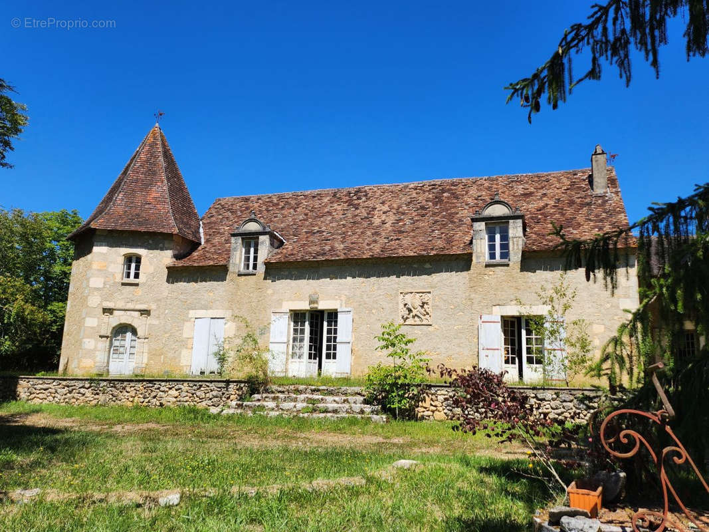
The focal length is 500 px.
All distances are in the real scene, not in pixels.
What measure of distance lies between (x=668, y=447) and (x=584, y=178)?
13.0 metres

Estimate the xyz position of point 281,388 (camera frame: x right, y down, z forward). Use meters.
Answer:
(-1.81, 3.03, 12.45)

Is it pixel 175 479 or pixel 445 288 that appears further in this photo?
pixel 445 288

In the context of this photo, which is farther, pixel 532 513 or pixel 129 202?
pixel 129 202

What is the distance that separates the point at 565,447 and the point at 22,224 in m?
24.6

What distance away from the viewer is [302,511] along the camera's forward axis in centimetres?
443

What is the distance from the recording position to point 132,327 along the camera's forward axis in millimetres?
15141

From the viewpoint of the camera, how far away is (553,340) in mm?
11836

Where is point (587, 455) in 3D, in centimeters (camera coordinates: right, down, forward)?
(220, 179, 477)

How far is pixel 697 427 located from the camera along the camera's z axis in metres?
4.08

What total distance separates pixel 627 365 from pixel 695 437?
122 cm

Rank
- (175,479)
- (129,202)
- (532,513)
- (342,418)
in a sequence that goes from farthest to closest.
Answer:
(129,202)
(342,418)
(175,479)
(532,513)

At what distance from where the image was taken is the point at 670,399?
4.43 m

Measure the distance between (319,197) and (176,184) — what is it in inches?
195

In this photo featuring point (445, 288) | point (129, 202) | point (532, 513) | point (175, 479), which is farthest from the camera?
point (129, 202)

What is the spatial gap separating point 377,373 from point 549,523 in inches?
317

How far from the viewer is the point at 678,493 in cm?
486

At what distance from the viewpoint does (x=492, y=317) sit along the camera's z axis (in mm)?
12641

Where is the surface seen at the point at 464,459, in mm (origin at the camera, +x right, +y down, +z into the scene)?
(1456, 2557, 6641)

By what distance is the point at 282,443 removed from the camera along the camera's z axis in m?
8.02

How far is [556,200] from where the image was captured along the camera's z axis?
1432 centimetres

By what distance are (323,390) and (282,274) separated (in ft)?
13.2

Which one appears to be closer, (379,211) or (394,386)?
(394,386)
